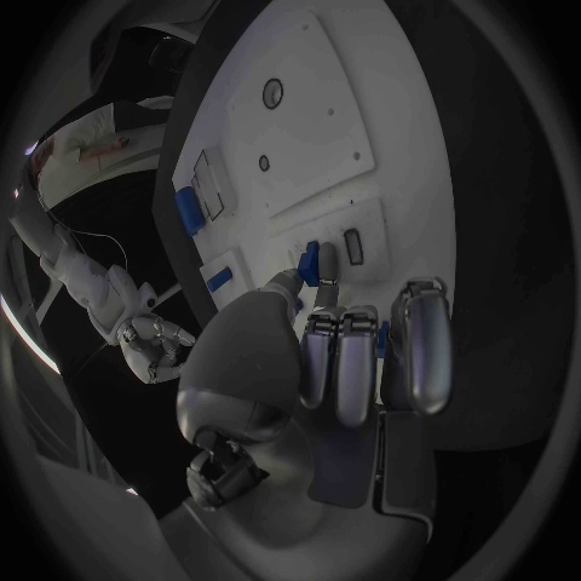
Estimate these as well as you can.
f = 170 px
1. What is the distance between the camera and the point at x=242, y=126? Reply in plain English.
Measured from the camera, the point at x=242, y=126 is 126 mm away.
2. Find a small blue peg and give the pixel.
x=310, y=262
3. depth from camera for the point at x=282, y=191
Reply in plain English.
The distance between the camera and the point at x=282, y=191 comes out to 136 mm.
